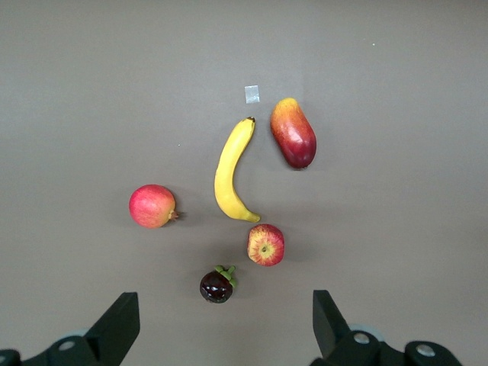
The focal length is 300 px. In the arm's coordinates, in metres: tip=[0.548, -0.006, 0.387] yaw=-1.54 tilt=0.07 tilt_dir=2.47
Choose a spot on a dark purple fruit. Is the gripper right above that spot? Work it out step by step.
Dark purple fruit: pixel (217, 284)
Going straight down, the gripper lands at: (250, 189)
Error right in the image: about -0.061 m
Error up in the image: about -0.162 m
Image right, in the arm's axes = (cos(yaw), sin(yaw)) = (cos(-1.54), sin(-1.54)) = (0.031, -1.000)
Image up, in the arm's axes = (-sin(yaw), cos(yaw)) = (1.000, 0.031)
Move = error right * image right + error up * image up = -0.061 * (0.031, -1.000) + (-0.162) * (1.000, 0.031) = (-0.164, 0.056) m
Target = tip + move = (0.548, -0.006) + (-0.164, 0.056) = (0.384, 0.050) m
Length of the move = sqrt((-0.164)^2 + 0.056^2) = 0.173 m
Lined up (within 0.02 m)? 0.173 >= 0.02, so no
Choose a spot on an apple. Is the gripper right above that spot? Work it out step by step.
Apple: pixel (267, 240)
Going straight down, the gripper lands at: (250, 189)
Error right in the image: about 0.029 m
Error up in the image: about -0.077 m
Image right, in the arm's axes = (cos(yaw), sin(yaw)) = (cos(-1.54), sin(-1.54)) = (0.031, -1.000)
Image up, in the arm's axes = (-sin(yaw), cos(yaw)) = (1.000, 0.031)
Move = error right * image right + error up * image up = 0.029 * (0.031, -1.000) + (-0.077) * (1.000, 0.031) = (-0.076, -0.031) m
Target = tip + move = (0.548, -0.006) + (-0.076, -0.031) = (0.472, -0.037) m
Length of the move = sqrt((-0.076)^2 + (-0.031)^2) = 0.082 m
Lined up (within 0.02 m)? 0.082 >= 0.02, so no
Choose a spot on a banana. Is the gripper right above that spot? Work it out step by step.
Banana: pixel (229, 202)
Going straight down, the gripper lands at: (250, 189)
Error right in the image: about -0.037 m
Error up in the image: about -0.017 m
Image right, in the arm's axes = (cos(yaw), sin(yaw)) = (cos(-1.54), sin(-1.54)) = (0.031, -1.000)
Image up, in the arm's axes = (-sin(yaw), cos(yaw)) = (1.000, 0.031)
Move = error right * image right + error up * image up = -0.037 * (0.031, -1.000) + (-0.017) * (1.000, 0.031) = (-0.018, 0.036) m
Target = tip + move = (0.548, -0.006) + (-0.018, 0.036) = (0.530, 0.030) m
Length of the move = sqrt((-0.018)^2 + 0.036^2) = 0.040 m
Lined up (within 0.02 m)? 0.040 >= 0.02, so no
